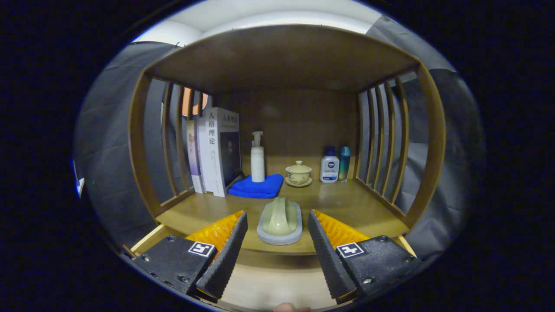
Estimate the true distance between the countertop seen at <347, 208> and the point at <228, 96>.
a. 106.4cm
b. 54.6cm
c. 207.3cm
b.
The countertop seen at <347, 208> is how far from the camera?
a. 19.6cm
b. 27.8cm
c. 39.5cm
b.
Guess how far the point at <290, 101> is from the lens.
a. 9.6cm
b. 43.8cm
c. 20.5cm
b.
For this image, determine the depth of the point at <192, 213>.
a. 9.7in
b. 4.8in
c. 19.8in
a.
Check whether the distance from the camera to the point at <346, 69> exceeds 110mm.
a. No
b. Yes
b.
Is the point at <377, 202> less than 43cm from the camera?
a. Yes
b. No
a.
